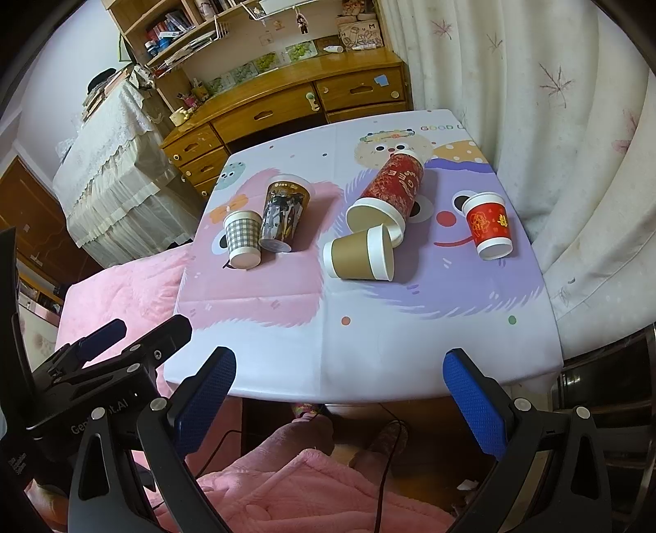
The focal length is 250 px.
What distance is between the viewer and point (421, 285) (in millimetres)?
351

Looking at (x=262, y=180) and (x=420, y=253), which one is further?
(x=262, y=180)

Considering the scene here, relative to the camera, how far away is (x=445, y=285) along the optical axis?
1.122ft

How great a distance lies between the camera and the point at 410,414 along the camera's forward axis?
84.5 cm

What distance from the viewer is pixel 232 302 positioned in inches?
16.65

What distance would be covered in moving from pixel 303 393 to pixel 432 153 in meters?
0.525

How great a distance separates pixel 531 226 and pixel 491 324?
0.828ft

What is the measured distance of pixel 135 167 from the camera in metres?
0.939

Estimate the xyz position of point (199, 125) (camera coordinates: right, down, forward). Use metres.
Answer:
(-0.657, -0.740, 0.901)

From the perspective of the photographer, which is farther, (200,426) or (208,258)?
(208,258)

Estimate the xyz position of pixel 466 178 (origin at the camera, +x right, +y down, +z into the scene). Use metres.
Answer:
(0.254, -0.200, 0.420)

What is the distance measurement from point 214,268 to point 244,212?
0.138 metres

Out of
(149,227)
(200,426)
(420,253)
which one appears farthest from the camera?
(149,227)

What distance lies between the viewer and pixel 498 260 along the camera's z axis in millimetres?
334

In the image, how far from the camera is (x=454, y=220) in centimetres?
38.5

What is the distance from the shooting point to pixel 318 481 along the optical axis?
0.650 ft

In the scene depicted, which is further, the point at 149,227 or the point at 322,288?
the point at 149,227

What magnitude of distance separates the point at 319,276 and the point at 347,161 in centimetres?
28.9

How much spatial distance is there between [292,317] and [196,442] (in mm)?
313

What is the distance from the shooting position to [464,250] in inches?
14.06

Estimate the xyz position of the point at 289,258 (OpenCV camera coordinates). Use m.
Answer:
(-0.083, -0.038, 0.432)

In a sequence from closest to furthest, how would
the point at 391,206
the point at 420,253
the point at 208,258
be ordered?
the point at 391,206 → the point at 420,253 → the point at 208,258

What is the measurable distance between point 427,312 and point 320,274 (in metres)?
0.176
